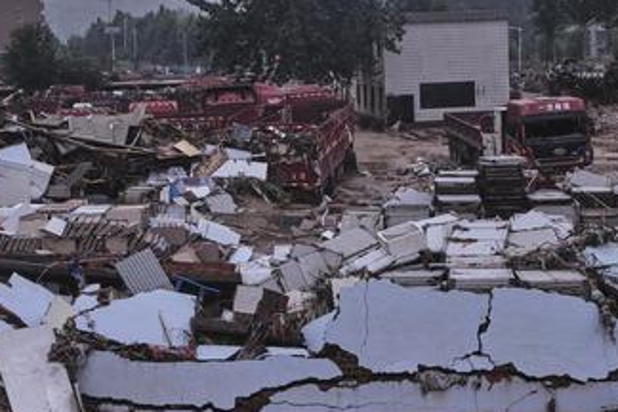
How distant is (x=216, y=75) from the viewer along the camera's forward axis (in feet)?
140

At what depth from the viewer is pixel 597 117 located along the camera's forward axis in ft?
110

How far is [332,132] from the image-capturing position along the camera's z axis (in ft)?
65.9

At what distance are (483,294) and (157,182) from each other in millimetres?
7508

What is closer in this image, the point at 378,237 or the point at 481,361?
the point at 481,361

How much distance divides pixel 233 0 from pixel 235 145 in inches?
718

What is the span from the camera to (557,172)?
19.3 metres

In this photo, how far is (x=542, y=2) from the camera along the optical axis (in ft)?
176

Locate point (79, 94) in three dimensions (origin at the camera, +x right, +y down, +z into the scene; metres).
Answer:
(-7.70, -3.73, 32.39)

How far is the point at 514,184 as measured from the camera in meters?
14.5

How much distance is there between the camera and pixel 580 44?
62.4 m

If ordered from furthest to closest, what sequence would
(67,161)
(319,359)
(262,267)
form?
(67,161) > (262,267) > (319,359)

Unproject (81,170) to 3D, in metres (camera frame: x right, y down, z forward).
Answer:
(-3.82, -0.59, 16.28)

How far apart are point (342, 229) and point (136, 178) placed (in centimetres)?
495

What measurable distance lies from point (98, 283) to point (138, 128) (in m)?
6.92

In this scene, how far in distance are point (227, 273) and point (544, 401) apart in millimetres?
3915

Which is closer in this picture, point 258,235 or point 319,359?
point 319,359

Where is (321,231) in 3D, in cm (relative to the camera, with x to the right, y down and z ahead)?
(18, 37, 1419)

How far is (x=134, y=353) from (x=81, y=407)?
30.7 inches

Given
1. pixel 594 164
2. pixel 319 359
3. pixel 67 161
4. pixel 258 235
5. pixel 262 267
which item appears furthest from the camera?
pixel 594 164

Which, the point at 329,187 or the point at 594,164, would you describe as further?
the point at 594,164

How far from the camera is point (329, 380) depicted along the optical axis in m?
9.88

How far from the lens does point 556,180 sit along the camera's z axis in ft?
55.7
